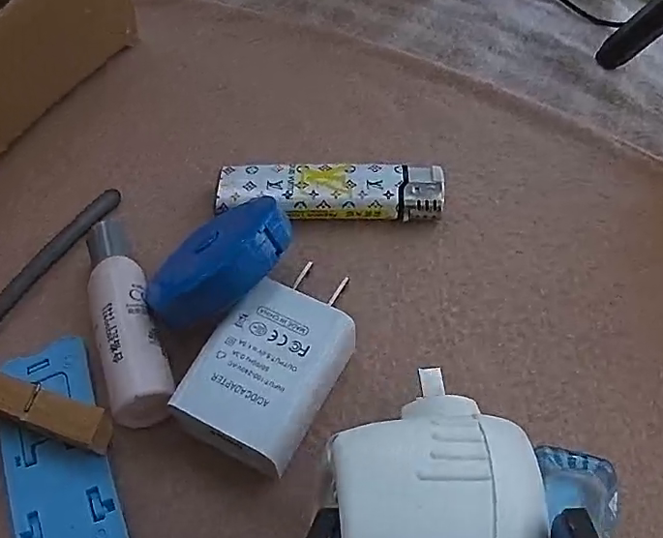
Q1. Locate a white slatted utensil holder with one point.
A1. This image doesn't seem to have a white slatted utensil holder in it.

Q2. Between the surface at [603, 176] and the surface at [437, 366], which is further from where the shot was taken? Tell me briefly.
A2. The surface at [603, 176].

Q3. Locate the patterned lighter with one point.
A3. [330, 192]

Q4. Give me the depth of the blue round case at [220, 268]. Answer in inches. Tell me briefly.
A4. Depth: 6.3 inches.

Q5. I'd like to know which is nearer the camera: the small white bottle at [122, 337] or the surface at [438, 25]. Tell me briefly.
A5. The nearer one is the small white bottle at [122, 337].

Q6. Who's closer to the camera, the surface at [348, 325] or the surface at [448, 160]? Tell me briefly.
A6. The surface at [348, 325] is nearer the lens.

